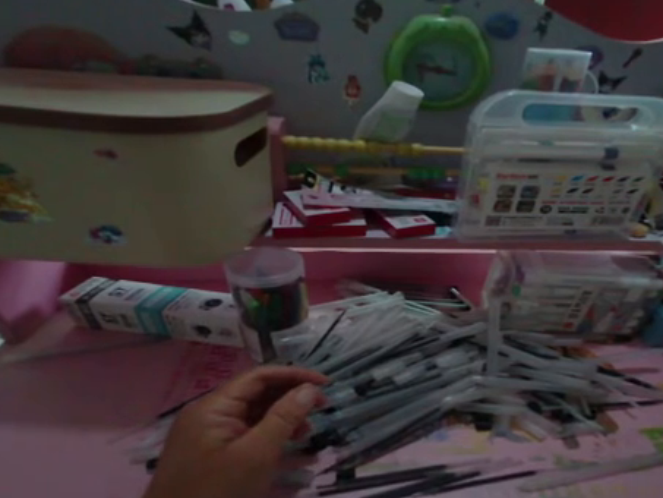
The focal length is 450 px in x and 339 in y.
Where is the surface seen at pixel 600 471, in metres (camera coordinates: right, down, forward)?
(0.204, 0.227, 0.302)

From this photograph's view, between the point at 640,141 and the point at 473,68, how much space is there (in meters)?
0.167

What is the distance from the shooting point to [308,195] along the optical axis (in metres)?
0.414

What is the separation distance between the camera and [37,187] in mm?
305

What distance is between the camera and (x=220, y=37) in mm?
415

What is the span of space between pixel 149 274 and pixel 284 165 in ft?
0.817

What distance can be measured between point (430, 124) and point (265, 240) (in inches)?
8.37

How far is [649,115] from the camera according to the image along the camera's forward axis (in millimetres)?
310

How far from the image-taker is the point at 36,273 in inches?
20.82

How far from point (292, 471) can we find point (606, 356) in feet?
1.089

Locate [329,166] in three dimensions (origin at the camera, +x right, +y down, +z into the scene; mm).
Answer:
(2, -103, 446)

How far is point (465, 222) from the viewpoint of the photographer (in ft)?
1.217

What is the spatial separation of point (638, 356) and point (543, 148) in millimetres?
307

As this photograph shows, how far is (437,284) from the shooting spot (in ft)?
1.832

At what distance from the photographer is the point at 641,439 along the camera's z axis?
325mm

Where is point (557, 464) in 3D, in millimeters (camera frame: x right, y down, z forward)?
(174, 222, 312)

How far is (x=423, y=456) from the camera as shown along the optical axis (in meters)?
0.330
